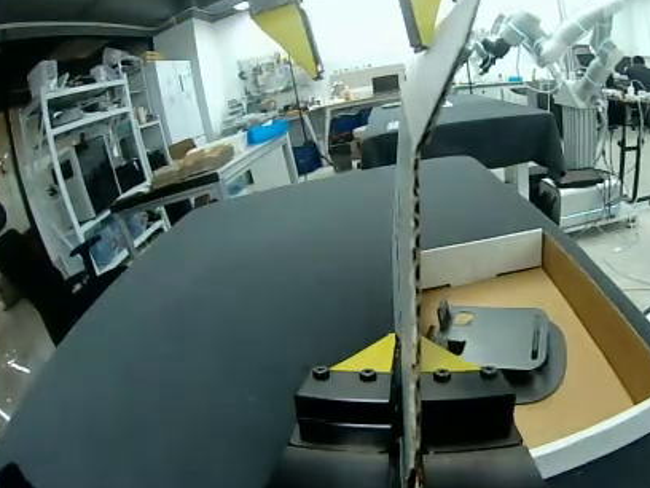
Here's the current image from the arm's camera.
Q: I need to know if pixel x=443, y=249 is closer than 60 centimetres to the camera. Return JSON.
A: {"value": true}
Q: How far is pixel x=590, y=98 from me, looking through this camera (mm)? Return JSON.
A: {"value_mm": 1255}
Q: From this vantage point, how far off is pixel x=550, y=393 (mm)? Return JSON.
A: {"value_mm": 163}
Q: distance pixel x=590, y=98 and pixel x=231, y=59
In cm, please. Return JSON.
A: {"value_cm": 476.1}
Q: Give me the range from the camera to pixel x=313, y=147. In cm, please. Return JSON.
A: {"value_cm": 414.7}
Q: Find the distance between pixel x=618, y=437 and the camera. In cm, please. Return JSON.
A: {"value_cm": 10.5}
